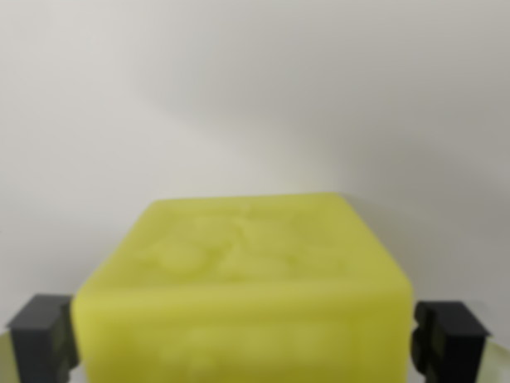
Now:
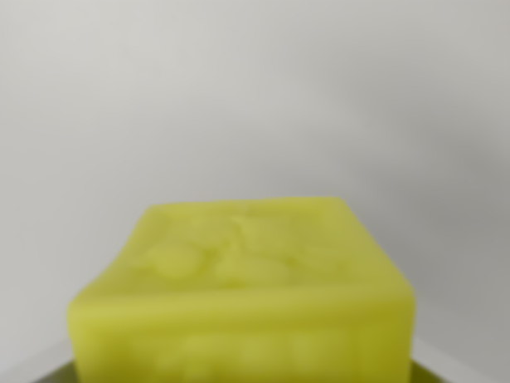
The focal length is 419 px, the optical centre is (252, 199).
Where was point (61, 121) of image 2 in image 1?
out of view
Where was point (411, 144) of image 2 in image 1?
out of view
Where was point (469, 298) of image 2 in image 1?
out of view
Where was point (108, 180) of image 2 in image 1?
out of view
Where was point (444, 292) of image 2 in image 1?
out of view
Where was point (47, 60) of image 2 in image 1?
out of view
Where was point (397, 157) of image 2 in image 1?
out of view
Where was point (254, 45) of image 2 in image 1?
out of view
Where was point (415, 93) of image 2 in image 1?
out of view
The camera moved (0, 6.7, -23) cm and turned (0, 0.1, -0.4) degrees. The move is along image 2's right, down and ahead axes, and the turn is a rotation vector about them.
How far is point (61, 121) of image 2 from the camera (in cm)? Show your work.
Match in image 1: out of view, so can't triangulate
Estimated depth ≈ 34.6 cm
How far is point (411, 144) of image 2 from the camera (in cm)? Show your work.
Match in image 1: out of view, so can't triangulate
Estimated depth ≈ 34.9 cm
